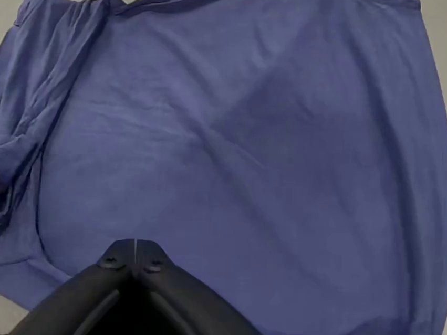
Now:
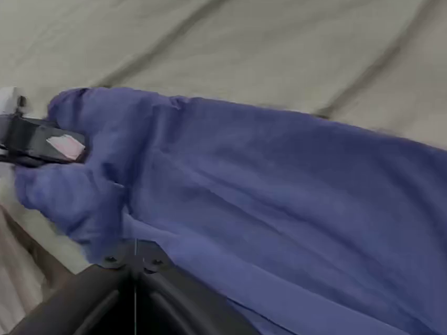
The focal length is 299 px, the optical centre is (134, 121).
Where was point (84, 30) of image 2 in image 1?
out of view
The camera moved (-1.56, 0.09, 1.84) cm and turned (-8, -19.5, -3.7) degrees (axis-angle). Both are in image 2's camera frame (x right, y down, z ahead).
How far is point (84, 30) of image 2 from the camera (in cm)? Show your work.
In image 1: out of view, so can't triangulate
Estimated depth: about 46.1 cm
